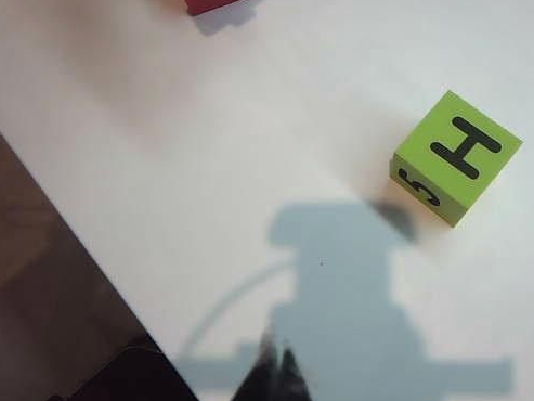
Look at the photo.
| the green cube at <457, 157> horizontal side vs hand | right |
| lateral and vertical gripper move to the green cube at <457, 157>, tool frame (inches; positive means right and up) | 3.1, -2.2 |
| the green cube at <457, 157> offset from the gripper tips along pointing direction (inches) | 6.9 |
